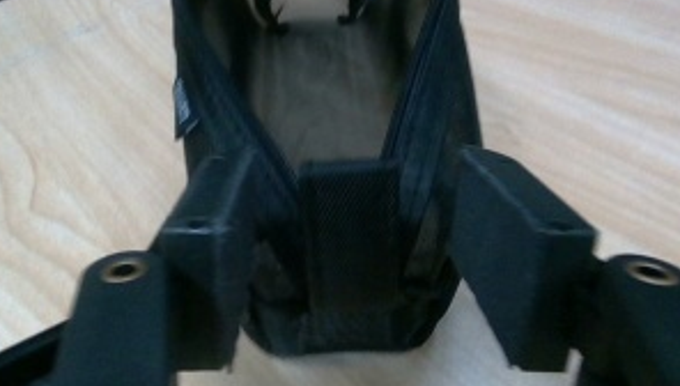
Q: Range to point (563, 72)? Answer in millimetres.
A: About 251 millimeters.
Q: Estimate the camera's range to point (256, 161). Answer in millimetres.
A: About 98 millimeters.
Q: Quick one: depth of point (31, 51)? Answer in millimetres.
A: About 270 millimeters.
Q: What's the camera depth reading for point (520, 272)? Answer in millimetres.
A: About 79 millimeters.
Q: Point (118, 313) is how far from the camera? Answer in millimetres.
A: About 60 millimeters.
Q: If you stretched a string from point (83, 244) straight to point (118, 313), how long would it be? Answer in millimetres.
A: About 139 millimeters.
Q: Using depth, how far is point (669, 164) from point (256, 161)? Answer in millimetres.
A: About 185 millimeters.
